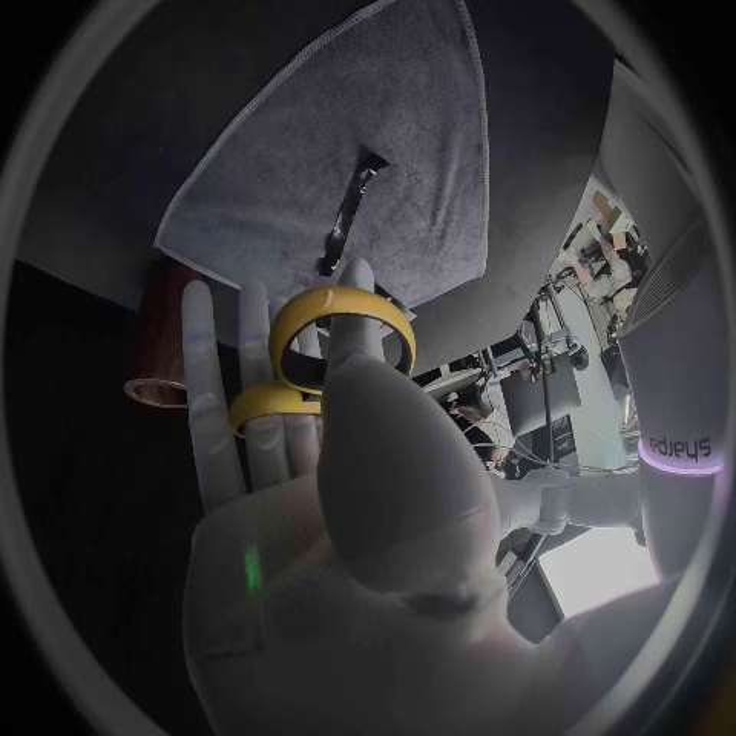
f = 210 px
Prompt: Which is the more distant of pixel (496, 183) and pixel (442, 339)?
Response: Pixel (442, 339)

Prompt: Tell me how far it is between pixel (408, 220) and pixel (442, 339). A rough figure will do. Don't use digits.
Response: Thirty-five centimetres

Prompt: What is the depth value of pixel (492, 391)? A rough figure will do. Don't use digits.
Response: One hundred thirty-six centimetres

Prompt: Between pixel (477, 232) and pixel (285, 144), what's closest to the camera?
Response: Pixel (285, 144)

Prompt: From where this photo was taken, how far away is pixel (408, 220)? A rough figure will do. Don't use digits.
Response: Twenty centimetres

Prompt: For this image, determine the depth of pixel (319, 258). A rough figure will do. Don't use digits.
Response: Twenty-two centimetres

